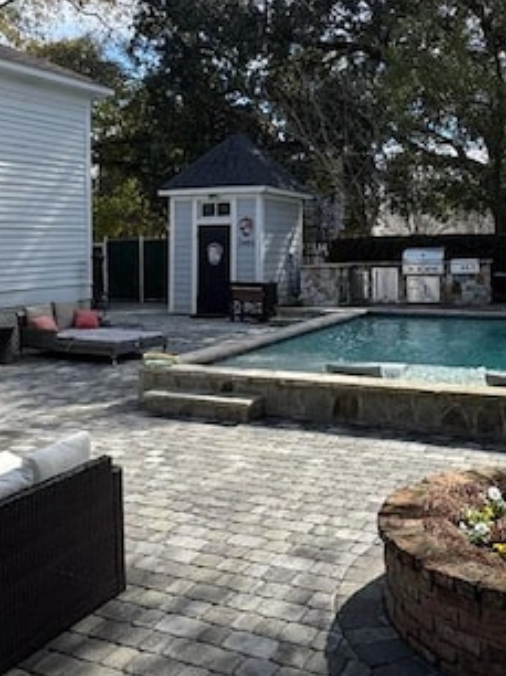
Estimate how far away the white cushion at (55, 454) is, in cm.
337.9
